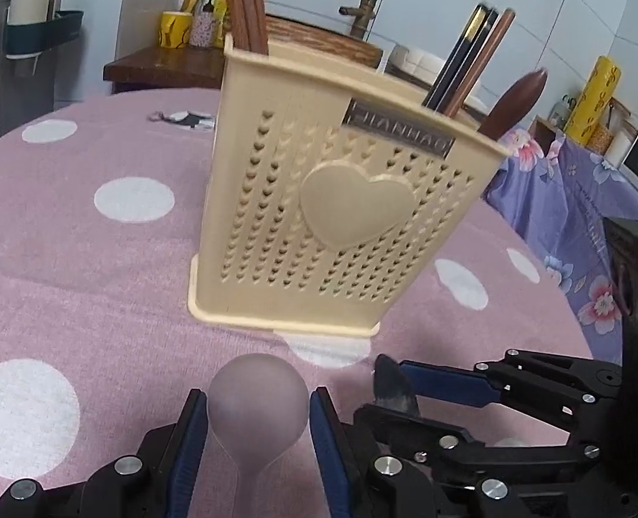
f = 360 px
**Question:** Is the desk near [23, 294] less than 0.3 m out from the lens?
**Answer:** Yes

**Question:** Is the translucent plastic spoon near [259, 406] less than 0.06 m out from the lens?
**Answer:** No

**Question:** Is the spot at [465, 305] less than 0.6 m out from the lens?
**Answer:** Yes

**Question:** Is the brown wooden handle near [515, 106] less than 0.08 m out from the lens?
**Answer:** No

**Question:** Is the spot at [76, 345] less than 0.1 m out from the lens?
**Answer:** No

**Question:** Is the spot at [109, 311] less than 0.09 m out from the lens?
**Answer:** No

